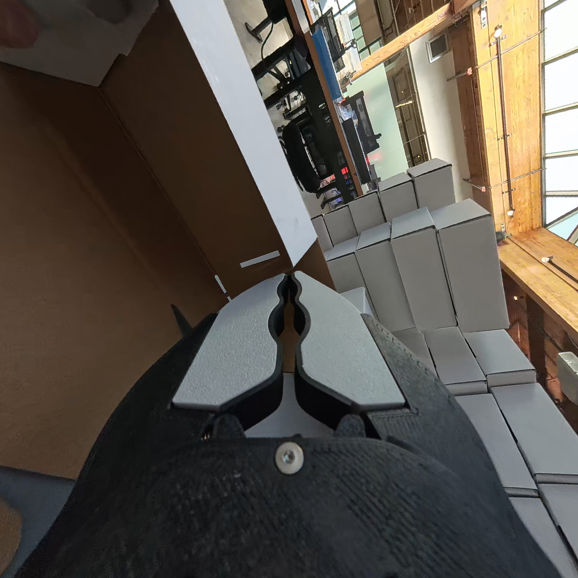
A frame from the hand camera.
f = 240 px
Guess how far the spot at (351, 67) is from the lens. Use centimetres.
approx. 434.5 cm

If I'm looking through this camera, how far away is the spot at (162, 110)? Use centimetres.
approx. 14.3 cm

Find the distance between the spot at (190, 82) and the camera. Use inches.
approx. 4.9 in

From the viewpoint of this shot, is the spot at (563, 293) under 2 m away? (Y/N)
N

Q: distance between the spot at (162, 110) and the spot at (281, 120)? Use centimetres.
approx. 393.4 cm

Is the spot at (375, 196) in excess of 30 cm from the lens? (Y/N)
Y

